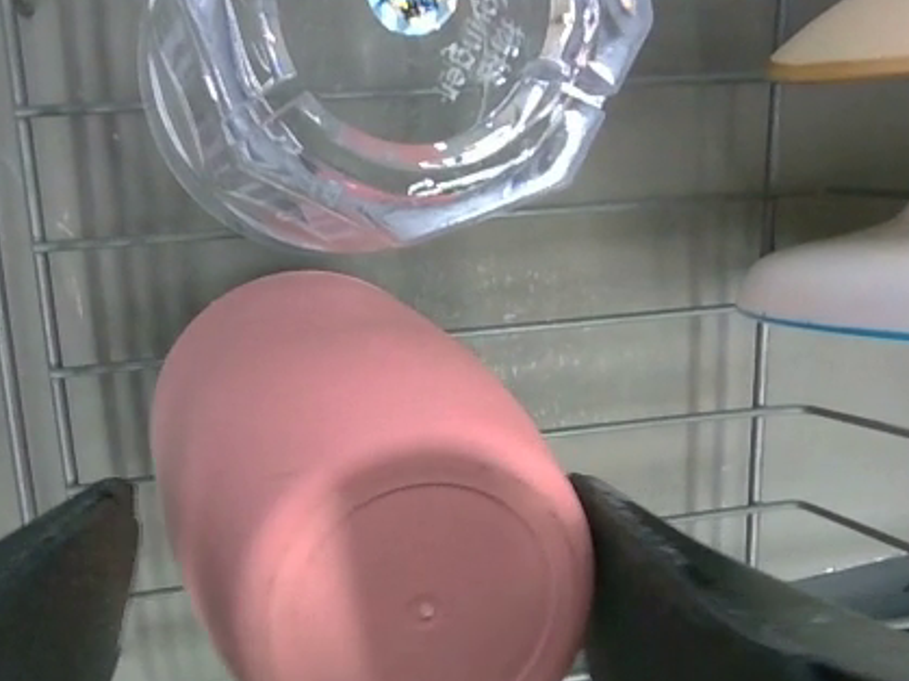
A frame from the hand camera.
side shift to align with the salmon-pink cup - Right: 0.004 metres
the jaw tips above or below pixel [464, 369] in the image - Below
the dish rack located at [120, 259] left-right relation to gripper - Left
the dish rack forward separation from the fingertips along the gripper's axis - 0.086 metres
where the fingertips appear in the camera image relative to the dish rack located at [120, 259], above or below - Below
